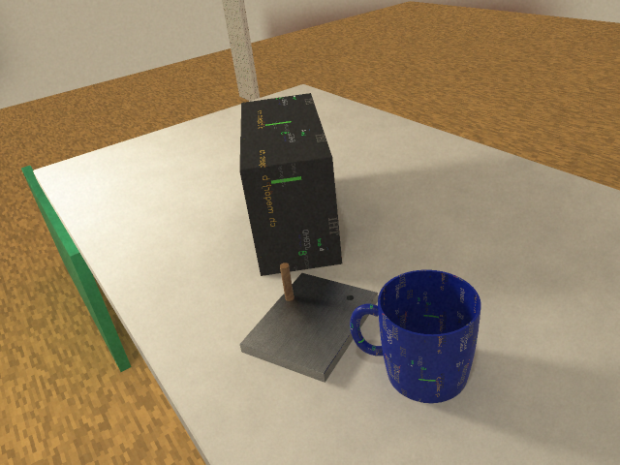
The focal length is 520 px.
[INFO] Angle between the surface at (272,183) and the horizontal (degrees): 90
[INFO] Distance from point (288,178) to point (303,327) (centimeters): 17.3
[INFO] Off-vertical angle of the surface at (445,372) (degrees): 4
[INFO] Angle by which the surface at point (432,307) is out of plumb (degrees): 3
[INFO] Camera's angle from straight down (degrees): 57
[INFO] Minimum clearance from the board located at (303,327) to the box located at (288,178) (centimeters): 2.1
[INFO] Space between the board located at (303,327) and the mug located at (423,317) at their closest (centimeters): 2.6
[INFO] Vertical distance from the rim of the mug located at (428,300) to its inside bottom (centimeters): 8.7
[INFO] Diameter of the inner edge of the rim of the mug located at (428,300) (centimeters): 8.6
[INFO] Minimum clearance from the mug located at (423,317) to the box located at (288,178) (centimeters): 15.9
